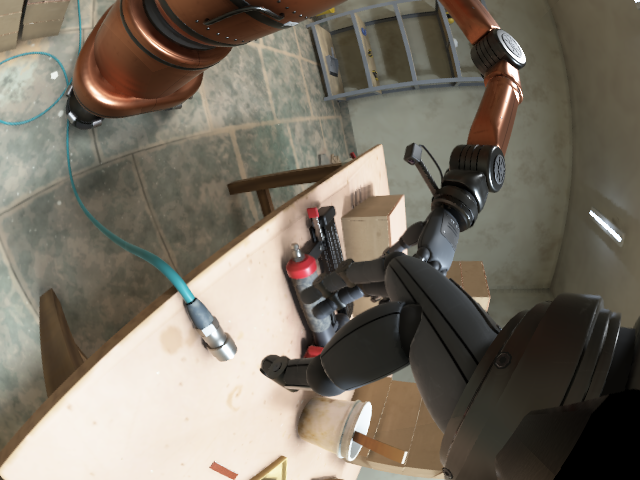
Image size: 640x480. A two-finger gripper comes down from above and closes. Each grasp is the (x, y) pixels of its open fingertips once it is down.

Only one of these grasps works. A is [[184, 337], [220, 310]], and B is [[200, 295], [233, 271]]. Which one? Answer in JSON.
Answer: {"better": "A", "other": "misses"}

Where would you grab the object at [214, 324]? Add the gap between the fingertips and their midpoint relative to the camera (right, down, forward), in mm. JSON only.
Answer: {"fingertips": [[184, 331], [216, 306]], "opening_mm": 42, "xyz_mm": [-107, 70, 197]}

